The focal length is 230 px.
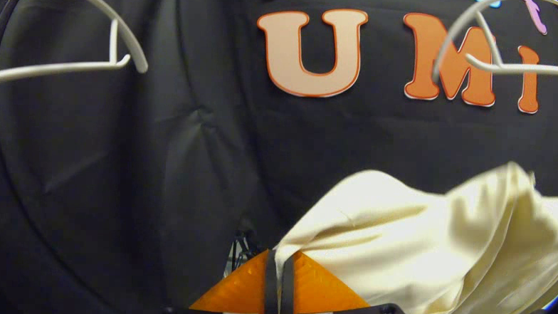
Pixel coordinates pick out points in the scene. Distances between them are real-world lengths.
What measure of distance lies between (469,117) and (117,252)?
1.04 metres

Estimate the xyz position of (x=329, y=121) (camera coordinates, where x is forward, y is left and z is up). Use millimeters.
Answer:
(599, -138, 109)

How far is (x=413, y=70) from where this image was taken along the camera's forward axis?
1.574ft

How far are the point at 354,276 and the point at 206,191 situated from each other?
0.66 m

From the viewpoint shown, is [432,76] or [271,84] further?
[271,84]

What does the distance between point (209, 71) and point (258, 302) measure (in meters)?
0.72

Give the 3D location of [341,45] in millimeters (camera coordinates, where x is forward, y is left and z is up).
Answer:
(514, -166, 331)

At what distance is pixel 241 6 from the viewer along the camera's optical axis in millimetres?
559

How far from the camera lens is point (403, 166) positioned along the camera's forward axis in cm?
57.9

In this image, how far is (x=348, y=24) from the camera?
48.7 centimetres

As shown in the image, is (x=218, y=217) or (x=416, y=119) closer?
(x=416, y=119)

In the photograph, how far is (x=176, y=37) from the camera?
0.60 meters

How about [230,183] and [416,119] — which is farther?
[230,183]

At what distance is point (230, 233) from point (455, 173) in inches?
32.35

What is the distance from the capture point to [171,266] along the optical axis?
1.992 feet

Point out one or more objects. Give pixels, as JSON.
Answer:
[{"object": "garment", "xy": [450, 244]}, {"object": "hangers", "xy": [495, 52]}]

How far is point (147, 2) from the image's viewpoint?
0.47m

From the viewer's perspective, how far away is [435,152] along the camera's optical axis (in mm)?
535
